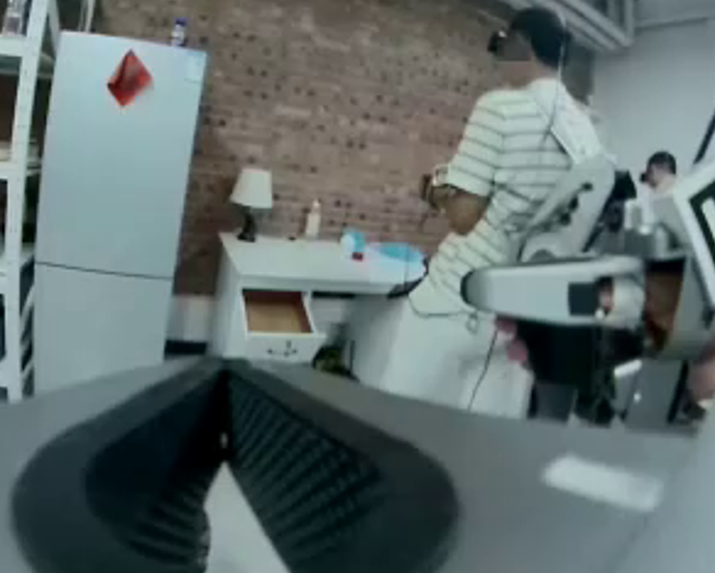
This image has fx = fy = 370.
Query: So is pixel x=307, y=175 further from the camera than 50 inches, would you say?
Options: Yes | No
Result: Yes
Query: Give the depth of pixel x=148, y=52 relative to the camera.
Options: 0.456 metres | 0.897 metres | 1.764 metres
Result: 0.897 metres
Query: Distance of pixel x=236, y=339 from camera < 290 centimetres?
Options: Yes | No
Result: Yes
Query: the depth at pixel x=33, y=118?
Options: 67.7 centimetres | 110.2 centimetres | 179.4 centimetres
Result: 110.2 centimetres
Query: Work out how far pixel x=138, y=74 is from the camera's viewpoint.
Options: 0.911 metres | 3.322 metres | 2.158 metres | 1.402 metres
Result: 0.911 metres
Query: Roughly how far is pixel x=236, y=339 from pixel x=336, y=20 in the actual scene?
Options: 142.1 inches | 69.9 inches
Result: 69.9 inches
